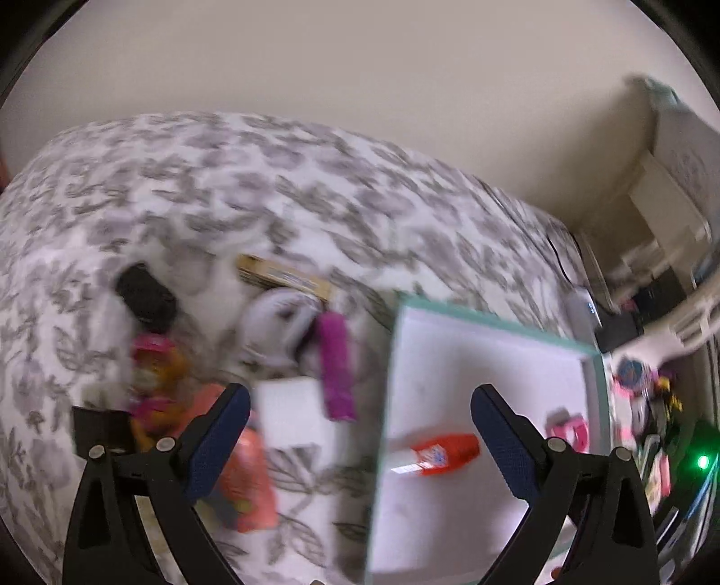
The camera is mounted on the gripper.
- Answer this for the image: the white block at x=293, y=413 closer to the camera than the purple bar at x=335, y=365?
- Yep
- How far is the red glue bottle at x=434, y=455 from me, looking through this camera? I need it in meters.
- 0.166 m
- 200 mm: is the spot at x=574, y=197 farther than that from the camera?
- Yep
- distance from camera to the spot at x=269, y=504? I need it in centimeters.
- 12.9 cm
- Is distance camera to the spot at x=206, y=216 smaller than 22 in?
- Yep
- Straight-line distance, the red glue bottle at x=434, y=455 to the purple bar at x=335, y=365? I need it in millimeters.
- 96 mm
